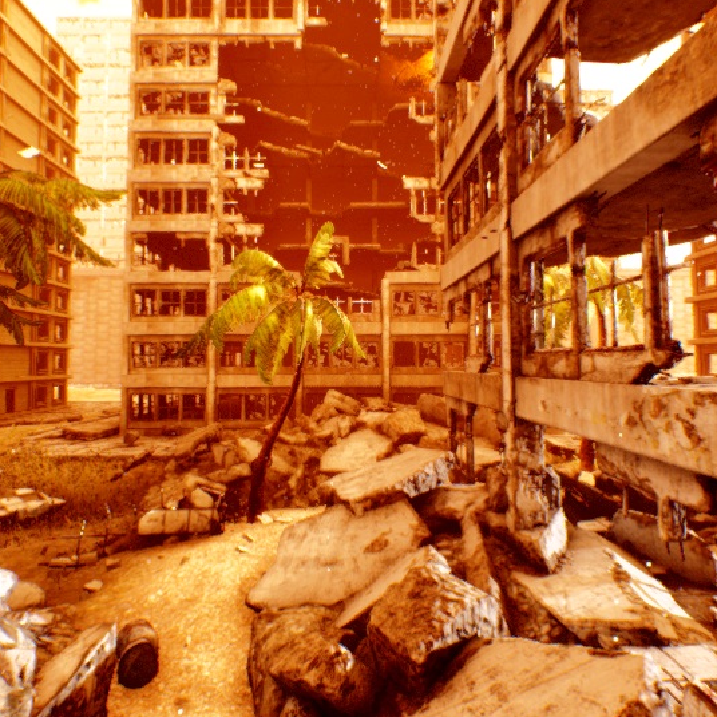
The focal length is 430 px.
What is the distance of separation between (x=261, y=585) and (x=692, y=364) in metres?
85.5

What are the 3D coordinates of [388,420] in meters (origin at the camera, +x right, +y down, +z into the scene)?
(1.28, 2.67, 18.90)

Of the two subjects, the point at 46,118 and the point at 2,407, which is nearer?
the point at 2,407

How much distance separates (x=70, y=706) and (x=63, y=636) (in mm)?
2211

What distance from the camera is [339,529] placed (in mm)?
8944

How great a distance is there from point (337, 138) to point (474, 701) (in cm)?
3435

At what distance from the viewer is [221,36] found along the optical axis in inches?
970

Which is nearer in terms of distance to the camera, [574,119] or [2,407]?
[574,119]

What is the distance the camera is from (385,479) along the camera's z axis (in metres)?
9.90

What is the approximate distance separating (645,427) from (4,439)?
29.5 metres

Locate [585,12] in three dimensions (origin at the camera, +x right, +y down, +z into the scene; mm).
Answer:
(3465, -5308, 6437)

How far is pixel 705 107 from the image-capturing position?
3510mm

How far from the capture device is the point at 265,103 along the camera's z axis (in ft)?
104

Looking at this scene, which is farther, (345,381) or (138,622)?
(345,381)

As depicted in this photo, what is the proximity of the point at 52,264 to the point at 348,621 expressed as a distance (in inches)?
1879

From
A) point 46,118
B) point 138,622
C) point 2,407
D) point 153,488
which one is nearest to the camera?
point 138,622

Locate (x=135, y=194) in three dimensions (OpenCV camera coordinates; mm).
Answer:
(-13158, -9687, 24332)

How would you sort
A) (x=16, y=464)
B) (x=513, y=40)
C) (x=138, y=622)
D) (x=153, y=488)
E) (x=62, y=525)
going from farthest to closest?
1. (x=16, y=464)
2. (x=153, y=488)
3. (x=62, y=525)
4. (x=513, y=40)
5. (x=138, y=622)

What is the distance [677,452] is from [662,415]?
0.35 metres

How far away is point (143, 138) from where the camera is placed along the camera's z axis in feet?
80.0

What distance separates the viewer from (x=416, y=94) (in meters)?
31.1

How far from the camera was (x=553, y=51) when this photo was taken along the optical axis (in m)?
7.22

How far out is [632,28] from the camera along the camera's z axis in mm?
6783
